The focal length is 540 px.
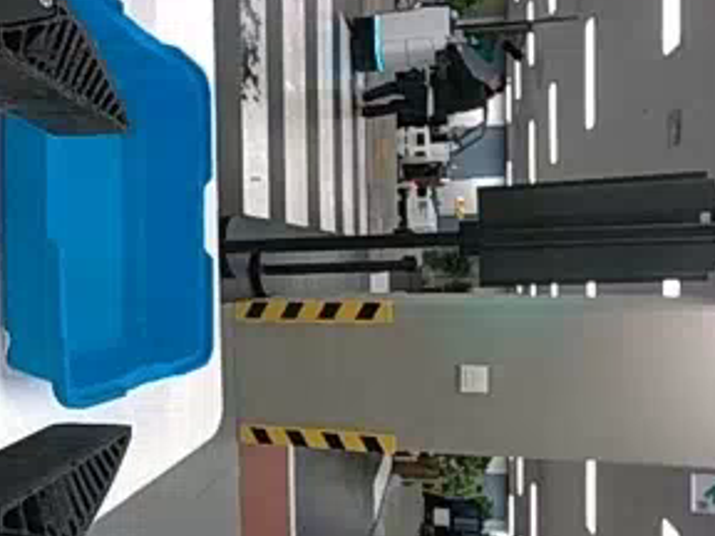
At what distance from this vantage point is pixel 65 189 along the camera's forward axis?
469mm

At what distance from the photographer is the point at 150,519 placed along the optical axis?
194.2cm

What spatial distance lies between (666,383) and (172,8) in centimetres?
243.8

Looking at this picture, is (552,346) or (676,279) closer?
(676,279)

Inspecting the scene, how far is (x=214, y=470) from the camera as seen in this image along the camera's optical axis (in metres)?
2.447

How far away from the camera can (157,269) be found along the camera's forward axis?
22.61 inches

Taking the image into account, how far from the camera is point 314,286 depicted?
13.787 feet

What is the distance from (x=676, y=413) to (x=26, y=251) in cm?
261.6

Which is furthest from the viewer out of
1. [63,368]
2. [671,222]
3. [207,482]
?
[207,482]

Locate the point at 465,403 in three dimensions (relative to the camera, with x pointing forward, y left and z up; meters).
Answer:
(2.508, -0.491, -0.625)

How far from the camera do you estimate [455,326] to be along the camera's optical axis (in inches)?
99.33

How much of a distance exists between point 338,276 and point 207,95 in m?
4.590

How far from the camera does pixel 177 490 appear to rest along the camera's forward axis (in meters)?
2.136

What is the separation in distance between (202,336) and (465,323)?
2.057m

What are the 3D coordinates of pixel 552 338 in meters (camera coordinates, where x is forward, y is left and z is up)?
(2.448, -0.861, -0.316)

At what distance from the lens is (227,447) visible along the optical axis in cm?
258.7

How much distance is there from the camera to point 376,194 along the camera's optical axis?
7.620 m

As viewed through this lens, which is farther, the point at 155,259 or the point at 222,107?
the point at 222,107

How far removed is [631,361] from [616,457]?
0.429m

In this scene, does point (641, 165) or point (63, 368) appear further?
point (641, 165)

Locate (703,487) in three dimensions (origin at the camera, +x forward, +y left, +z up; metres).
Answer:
(3.323, -2.067, -1.320)

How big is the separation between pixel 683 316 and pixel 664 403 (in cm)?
38.0

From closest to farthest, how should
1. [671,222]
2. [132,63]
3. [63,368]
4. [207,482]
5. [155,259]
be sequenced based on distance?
[63,368], [132,63], [155,259], [671,222], [207,482]
